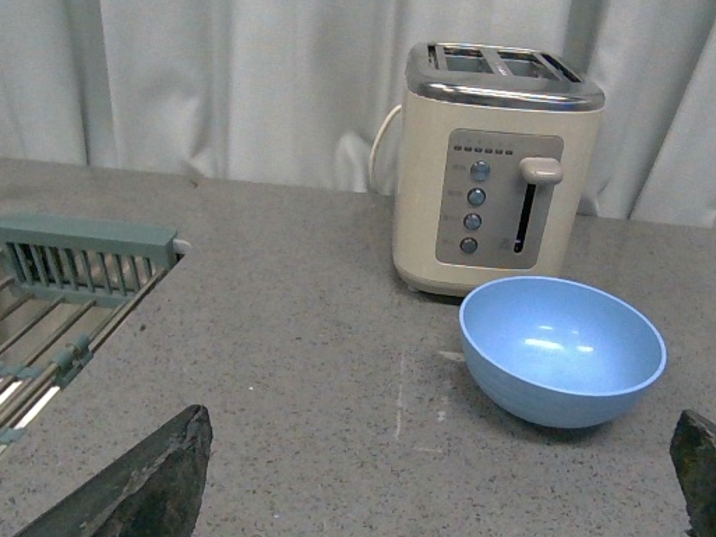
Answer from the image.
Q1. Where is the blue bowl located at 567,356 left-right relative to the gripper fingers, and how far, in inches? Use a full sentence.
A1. I need to move sideways to line up with the blue bowl located at 567,356, and the move is 5.1 inches right.

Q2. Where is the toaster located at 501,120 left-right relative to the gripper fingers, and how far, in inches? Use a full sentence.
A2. I need to move sideways to line up with the toaster located at 501,120, and the move is 3.0 inches right.

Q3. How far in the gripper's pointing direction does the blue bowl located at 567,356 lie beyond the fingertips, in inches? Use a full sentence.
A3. Looking down the gripper's axis, the fingertips are behind the blue bowl located at 567,356 by 10.9 inches.

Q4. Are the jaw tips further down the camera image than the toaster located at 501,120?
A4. Yes.

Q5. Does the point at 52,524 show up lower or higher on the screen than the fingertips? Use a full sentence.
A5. The point at 52,524 is lower in the 2D image.

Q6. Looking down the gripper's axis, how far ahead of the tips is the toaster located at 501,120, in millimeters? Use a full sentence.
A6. Depth-wise, along the approach, the toaster located at 501,120 lies in front of the fingers by 343 millimeters.

